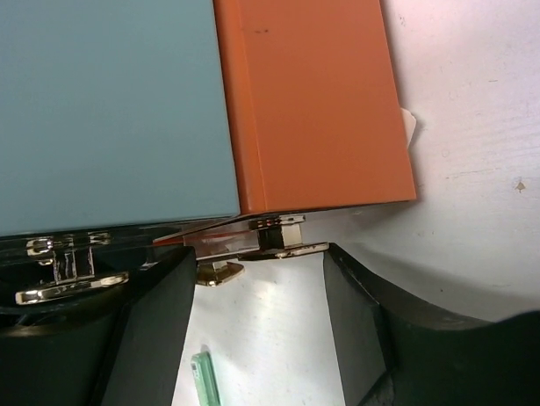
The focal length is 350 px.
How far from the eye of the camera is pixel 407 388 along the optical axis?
0.062 m

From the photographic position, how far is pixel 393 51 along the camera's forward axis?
0.136 m

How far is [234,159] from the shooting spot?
9.0cm

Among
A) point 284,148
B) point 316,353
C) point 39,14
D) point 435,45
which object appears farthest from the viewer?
point 316,353

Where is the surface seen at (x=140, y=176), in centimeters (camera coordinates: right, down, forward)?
(-2.8, -0.6, 7.5)

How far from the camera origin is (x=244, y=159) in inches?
3.51

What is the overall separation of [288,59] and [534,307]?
0.334 ft

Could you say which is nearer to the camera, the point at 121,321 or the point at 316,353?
the point at 121,321

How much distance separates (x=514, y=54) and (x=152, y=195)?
109 millimetres

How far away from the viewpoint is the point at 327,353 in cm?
18.1

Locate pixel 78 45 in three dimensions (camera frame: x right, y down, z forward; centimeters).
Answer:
(-4.0, -3.3, 7.2)

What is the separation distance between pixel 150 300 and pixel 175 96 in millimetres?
54

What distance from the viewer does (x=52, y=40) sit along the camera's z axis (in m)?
0.069

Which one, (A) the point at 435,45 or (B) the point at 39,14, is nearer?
(B) the point at 39,14

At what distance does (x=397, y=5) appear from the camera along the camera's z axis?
0.439 feet

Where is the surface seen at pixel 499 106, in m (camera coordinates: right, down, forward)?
(0.070, -0.029, 0.105)

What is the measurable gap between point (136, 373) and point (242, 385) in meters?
0.214

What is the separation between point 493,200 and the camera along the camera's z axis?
0.354 ft

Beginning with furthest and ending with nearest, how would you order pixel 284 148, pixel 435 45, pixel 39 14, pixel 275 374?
pixel 275 374 > pixel 435 45 > pixel 284 148 > pixel 39 14

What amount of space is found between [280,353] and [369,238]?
111mm

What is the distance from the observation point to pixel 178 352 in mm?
119

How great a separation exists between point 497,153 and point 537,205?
1.9 centimetres
